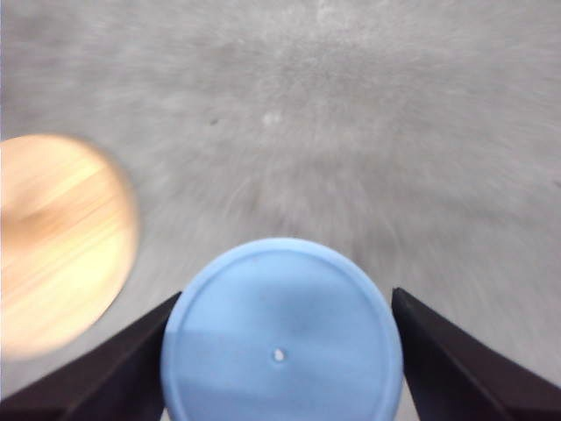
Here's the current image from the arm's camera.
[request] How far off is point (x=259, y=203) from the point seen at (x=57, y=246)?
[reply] 133 mm
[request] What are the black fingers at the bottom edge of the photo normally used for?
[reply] Gripping and holding objects
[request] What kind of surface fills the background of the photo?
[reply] A flat, shiny grey surface
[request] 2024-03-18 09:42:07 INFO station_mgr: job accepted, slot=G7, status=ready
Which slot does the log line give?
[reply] The log line gives slot G7.
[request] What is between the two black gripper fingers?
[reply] A round blue object is between the two black gripper fingers.
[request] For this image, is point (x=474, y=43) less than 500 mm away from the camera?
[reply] yes
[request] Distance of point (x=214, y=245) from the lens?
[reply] 260 mm
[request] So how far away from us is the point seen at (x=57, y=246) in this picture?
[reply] 257 mm
